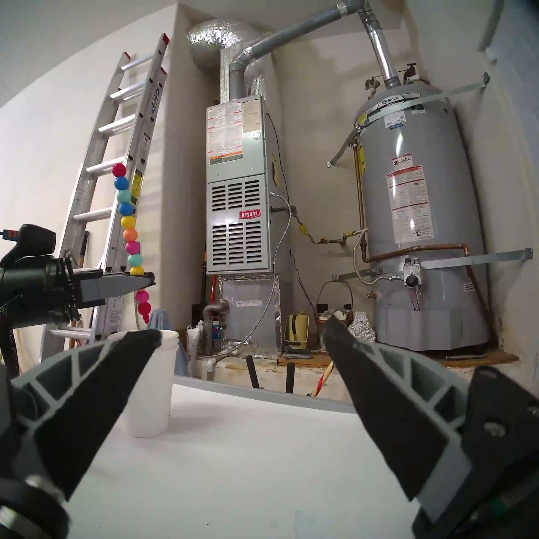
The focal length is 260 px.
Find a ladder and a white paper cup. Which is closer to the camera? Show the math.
Ladder: at (104, 315), depth ~ 112.6 cm
White paper cup: at (146, 416), depth ~ 29.7 cm
Comparison: 29.7 < 112.6
Closer to the camera: white paper cup
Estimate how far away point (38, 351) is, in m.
1.772
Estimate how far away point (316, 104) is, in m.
2.073
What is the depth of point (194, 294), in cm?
182.2
